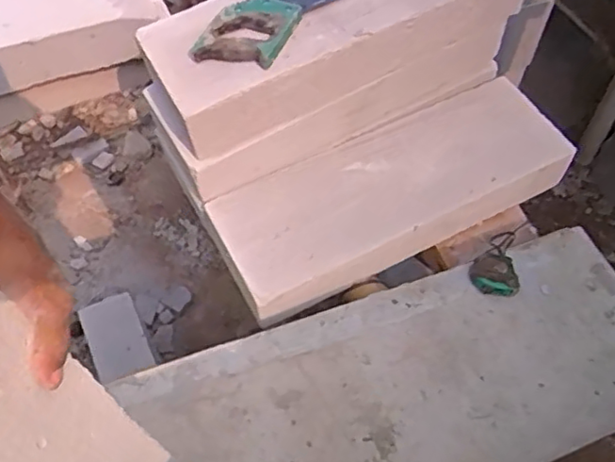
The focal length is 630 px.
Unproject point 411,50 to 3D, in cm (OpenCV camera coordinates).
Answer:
(15.8, -27.5, 96.9)

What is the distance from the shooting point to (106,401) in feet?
1.549

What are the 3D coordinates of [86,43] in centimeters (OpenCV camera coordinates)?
(-38.2, -32.3, 109.7)

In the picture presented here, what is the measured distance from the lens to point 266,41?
86.8cm

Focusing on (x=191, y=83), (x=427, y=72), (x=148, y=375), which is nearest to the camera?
(x=148, y=375)

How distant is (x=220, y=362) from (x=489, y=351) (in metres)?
0.366

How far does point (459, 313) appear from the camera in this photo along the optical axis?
35.35 inches

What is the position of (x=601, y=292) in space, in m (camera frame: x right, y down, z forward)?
(0.427, 0.090, 0.922)

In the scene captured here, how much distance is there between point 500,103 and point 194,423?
2.289 feet

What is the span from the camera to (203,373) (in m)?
0.839

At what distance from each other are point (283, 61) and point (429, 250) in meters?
0.383

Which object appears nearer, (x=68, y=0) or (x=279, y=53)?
(x=279, y=53)

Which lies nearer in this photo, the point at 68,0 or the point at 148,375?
the point at 148,375

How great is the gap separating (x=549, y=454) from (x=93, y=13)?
3.211ft

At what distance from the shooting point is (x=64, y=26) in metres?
1.086

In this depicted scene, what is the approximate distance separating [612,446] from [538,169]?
5.268 ft

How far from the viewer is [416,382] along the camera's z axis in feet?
2.755

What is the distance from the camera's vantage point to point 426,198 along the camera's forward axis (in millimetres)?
979

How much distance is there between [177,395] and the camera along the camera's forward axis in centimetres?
81.9

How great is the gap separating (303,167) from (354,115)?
0.119 m

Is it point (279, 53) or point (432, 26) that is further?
point (432, 26)

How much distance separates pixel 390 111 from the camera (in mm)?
1030

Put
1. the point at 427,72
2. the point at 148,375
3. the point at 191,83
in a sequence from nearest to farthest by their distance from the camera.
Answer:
the point at 148,375 → the point at 191,83 → the point at 427,72
